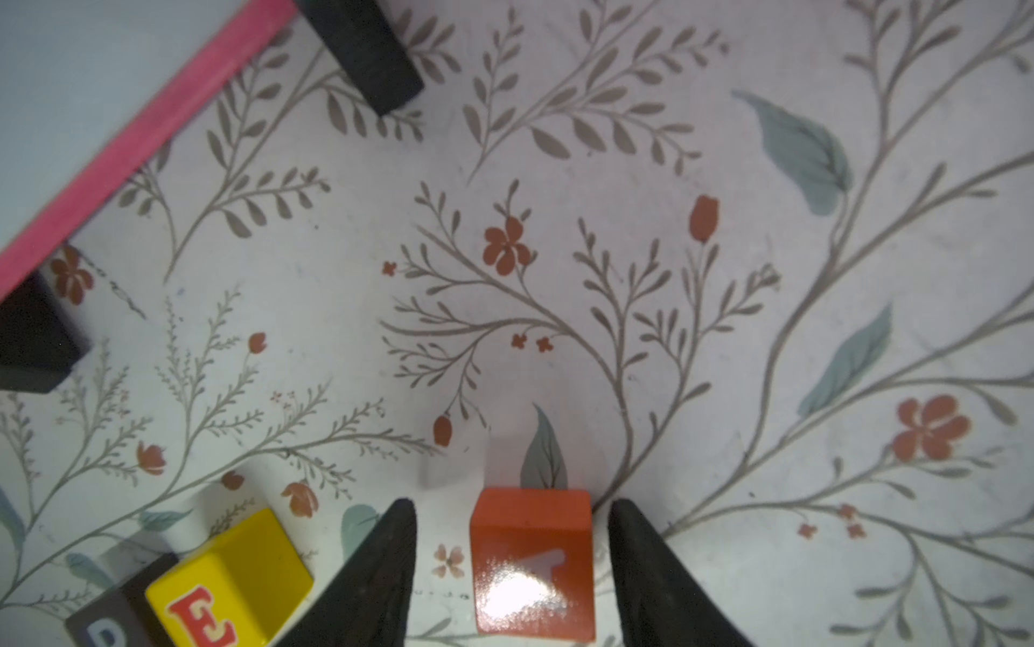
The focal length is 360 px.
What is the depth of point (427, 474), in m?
0.105
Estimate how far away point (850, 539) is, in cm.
8.9
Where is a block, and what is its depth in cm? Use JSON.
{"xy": [531, 559], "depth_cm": 8.6}
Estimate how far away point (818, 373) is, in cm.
8.6
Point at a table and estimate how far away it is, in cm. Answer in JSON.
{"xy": [559, 140], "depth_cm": 8.9}
